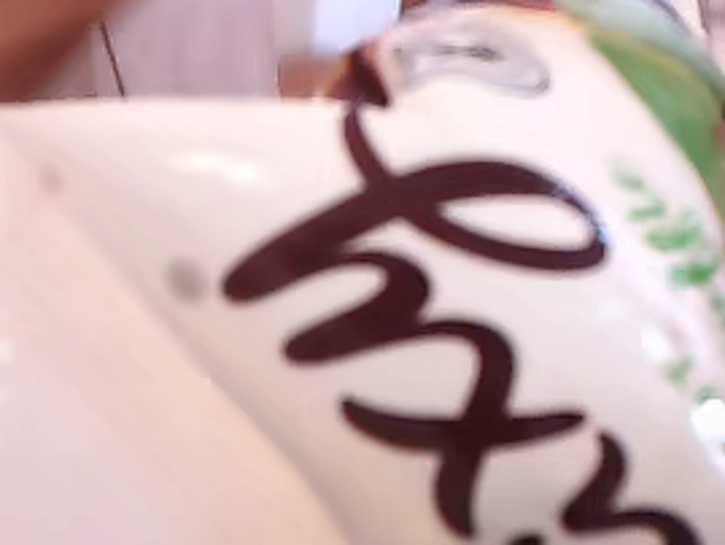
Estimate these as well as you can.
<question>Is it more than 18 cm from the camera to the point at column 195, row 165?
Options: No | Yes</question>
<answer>No</answer>
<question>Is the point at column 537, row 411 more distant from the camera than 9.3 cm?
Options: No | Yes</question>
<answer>No</answer>
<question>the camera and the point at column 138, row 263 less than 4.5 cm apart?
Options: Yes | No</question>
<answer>No</answer>
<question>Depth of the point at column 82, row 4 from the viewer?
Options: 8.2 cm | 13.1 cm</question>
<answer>13.1 cm</answer>
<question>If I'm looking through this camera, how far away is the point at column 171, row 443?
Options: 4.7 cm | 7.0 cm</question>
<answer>7.0 cm</answer>
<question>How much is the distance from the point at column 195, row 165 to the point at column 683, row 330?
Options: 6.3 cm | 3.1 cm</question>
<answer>3.1 cm</answer>
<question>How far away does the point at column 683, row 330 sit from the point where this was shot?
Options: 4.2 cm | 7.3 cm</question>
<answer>7.3 cm</answer>
